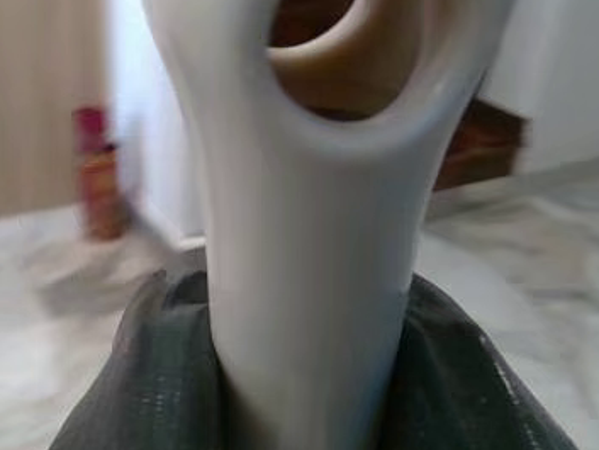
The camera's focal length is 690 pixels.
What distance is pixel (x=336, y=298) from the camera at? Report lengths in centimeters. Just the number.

6.4

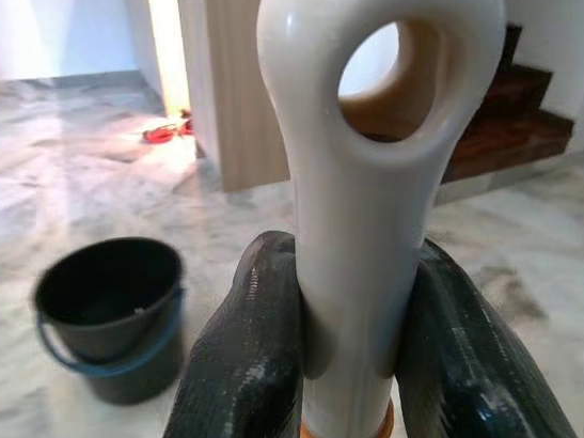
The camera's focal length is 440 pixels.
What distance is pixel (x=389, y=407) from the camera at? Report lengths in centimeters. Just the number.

10.0

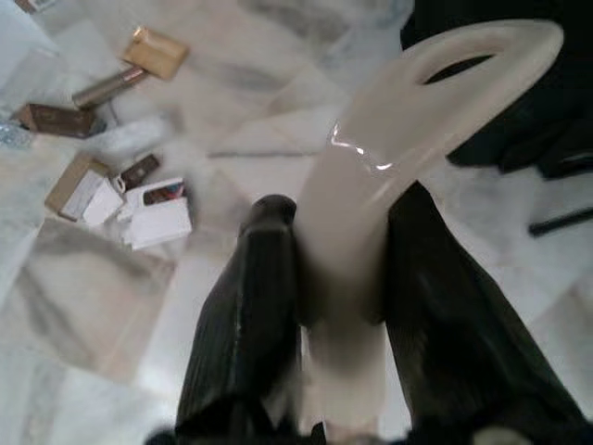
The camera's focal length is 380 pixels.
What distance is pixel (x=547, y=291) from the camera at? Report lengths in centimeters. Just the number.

66.4

